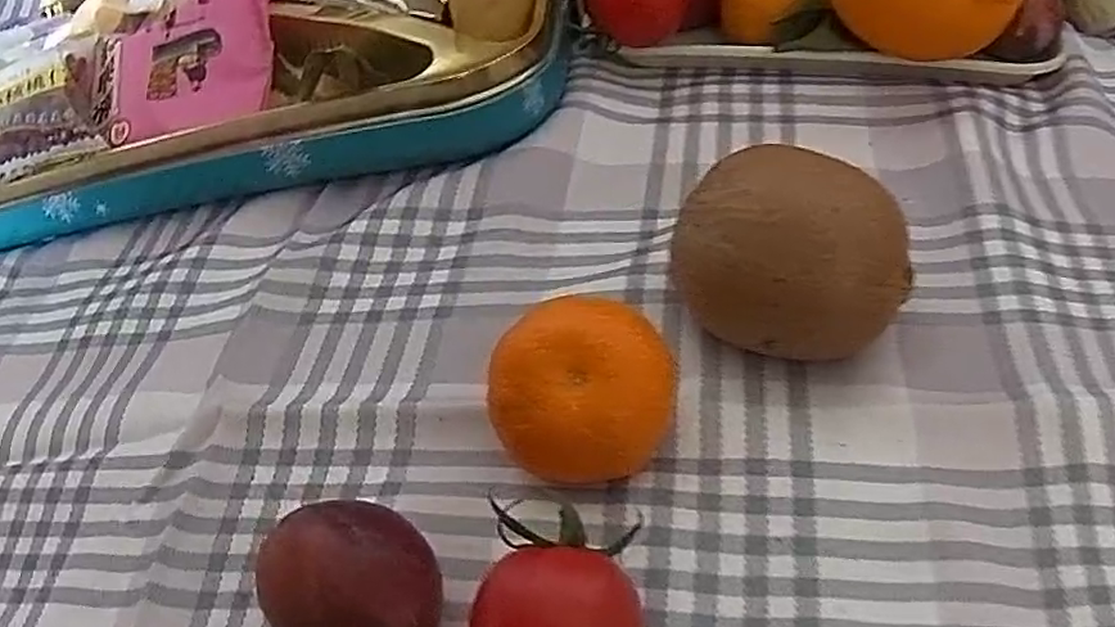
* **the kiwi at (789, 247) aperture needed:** 57 mm
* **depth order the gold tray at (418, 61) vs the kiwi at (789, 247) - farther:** the gold tray
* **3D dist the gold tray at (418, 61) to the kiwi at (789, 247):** 168 mm
